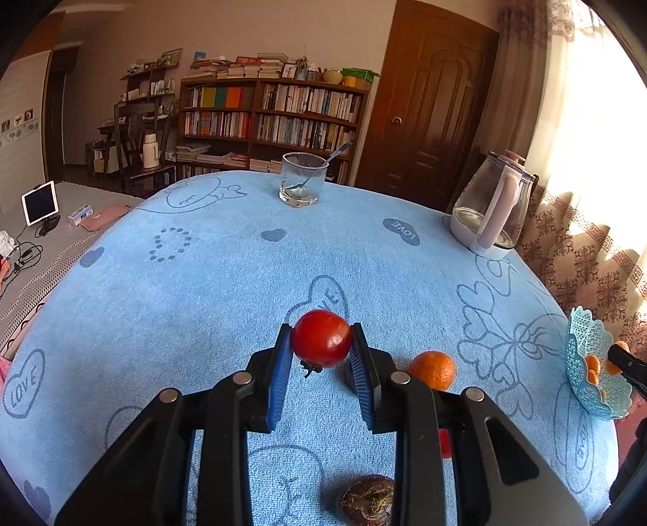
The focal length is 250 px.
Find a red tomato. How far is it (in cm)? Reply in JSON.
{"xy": [320, 338], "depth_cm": 10.3}
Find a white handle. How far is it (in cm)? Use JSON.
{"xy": [491, 208], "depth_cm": 32.9}
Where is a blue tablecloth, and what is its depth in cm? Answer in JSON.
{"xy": [202, 283], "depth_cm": 22.1}
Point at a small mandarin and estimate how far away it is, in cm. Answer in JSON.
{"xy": [433, 369], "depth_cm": 16.4}
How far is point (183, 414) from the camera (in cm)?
5.8
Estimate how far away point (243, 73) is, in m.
1.413
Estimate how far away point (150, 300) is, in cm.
18.8
